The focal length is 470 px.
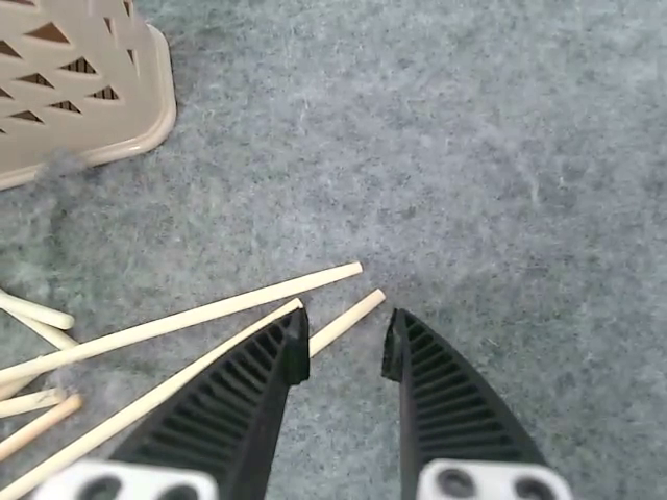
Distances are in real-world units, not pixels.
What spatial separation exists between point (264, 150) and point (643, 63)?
155 millimetres

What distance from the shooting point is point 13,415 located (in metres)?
0.17

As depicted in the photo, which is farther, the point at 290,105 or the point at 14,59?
the point at 290,105

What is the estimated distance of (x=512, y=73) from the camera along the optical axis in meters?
0.19

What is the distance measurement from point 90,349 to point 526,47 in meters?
0.21

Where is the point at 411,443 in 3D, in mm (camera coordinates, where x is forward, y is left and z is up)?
(87, -13, -36)

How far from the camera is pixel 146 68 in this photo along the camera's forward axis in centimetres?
19.1

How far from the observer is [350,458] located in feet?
0.50

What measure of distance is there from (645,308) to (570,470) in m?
0.06

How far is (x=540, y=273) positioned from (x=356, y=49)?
122 millimetres

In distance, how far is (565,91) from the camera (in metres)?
0.19

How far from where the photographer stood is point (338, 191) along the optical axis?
7.29 inches

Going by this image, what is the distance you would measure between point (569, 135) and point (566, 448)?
0.11 m

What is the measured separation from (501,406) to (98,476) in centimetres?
7.3

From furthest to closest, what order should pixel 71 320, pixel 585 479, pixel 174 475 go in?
pixel 71 320, pixel 585 479, pixel 174 475

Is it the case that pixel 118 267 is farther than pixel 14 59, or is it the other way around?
pixel 118 267

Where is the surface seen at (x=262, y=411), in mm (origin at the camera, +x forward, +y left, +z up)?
(94, 16, -32)

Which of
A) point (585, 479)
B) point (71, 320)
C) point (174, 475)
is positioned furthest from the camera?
point (71, 320)

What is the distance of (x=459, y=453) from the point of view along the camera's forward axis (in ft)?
0.27

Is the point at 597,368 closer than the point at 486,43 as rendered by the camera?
Yes

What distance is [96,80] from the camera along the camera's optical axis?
0.558 feet

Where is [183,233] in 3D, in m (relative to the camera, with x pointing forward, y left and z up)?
(0.188, 0.064, 0.007)

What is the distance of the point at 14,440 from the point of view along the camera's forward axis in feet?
0.55
